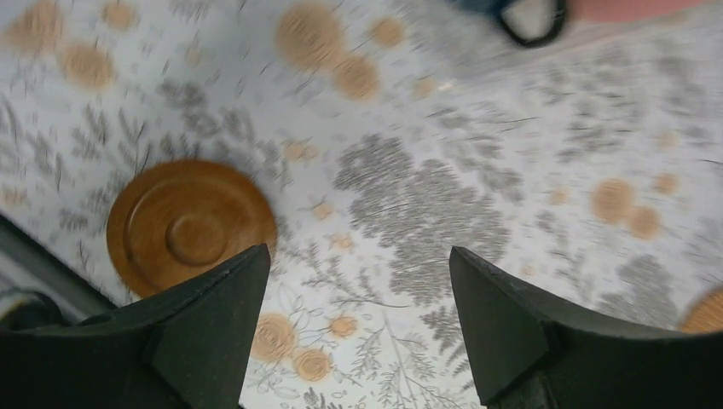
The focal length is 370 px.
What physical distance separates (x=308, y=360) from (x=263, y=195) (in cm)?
13.4

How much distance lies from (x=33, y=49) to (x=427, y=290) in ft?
1.02

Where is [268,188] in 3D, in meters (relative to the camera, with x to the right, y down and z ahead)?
(-0.068, -0.014, 0.261)

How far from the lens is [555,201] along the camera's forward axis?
11.89 inches

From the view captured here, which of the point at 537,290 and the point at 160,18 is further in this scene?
the point at 160,18

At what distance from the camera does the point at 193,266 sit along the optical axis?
0.26 meters

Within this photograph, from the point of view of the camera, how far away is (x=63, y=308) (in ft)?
0.82

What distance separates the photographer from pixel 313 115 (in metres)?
0.26

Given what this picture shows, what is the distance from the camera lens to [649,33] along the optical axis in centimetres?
29.3

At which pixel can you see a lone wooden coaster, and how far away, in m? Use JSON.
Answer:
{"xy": [192, 225], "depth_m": 0.252}

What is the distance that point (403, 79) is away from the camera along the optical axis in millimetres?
266

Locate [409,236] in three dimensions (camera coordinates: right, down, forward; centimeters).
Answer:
(3.6, 2.2, 28.5)

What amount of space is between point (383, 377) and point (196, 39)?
11.27 inches

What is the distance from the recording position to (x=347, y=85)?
0.26 m

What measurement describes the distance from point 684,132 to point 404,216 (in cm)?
25.7

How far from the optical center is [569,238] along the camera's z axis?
31.0 centimetres

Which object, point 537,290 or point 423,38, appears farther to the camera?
point 423,38

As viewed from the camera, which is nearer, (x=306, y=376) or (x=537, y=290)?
(x=537, y=290)
